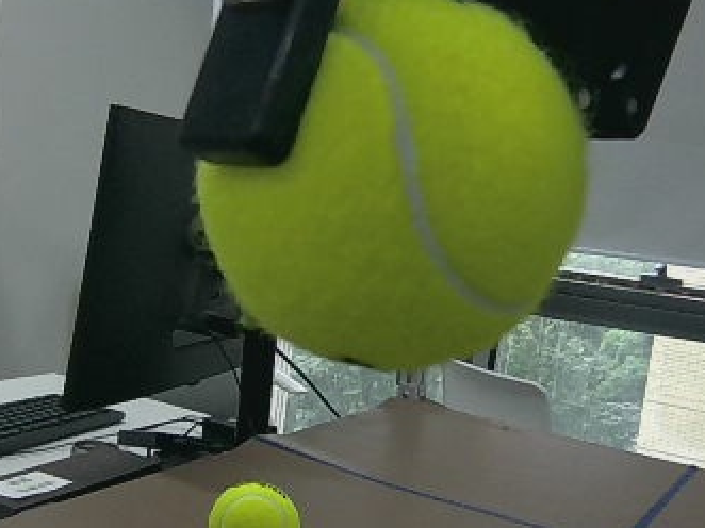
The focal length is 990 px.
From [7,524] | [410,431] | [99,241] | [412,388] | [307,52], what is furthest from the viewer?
[412,388]

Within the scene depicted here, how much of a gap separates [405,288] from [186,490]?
760 millimetres

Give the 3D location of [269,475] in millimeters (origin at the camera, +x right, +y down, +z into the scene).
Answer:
(-81, 207, 955)

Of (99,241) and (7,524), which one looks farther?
(99,241)

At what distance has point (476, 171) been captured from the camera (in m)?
0.164

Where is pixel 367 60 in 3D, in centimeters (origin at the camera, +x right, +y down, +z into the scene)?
(0.2, -3.4, 16.6)

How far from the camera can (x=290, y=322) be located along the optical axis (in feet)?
0.577

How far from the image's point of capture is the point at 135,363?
1075 mm

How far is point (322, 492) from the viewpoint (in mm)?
927

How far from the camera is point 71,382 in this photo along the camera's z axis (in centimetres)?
98.0

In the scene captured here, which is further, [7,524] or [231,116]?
[7,524]

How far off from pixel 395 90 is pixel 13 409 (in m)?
1.335

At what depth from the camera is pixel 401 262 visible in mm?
165

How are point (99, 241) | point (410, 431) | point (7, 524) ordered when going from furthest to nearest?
1. point (410, 431)
2. point (99, 241)
3. point (7, 524)

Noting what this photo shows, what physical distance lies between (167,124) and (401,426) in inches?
18.58

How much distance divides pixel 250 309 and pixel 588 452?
1110 mm

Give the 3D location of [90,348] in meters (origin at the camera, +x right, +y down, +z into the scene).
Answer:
(-0.267, 0.086, 0.991)

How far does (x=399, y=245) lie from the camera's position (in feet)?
0.538

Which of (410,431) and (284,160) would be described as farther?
(410,431)

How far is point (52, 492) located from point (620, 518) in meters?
0.553

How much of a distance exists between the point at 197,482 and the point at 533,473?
388 mm

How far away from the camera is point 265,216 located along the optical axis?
6.65 inches

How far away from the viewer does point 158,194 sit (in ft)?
3.478
